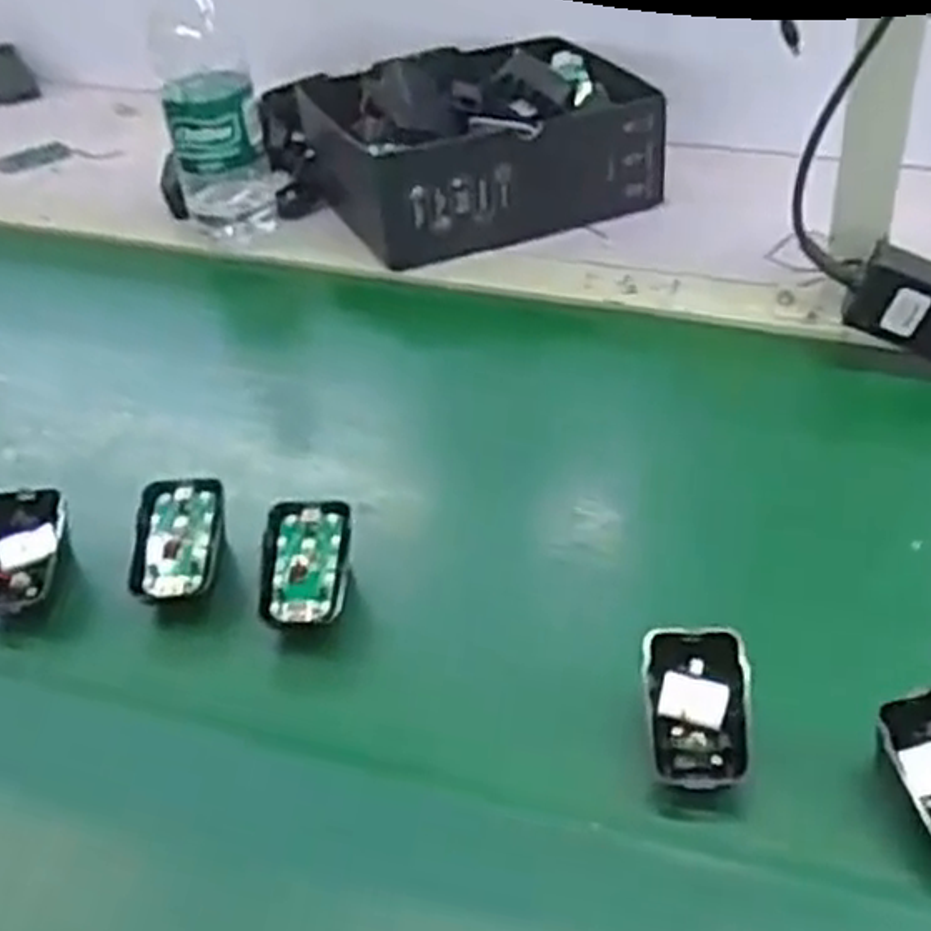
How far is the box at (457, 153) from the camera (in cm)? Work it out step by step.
Opposite edges: (308, 181), (666, 102)
Real size ~ 29.4 cm
Size in the image = sqrt((666 - 308)**2 + (181 - 102)**2) = 367 px
Focal length ~ 1130 px
Depth = focal length * real size / size in the image = 1130 * 29.4 / 367 = 90.5 cm
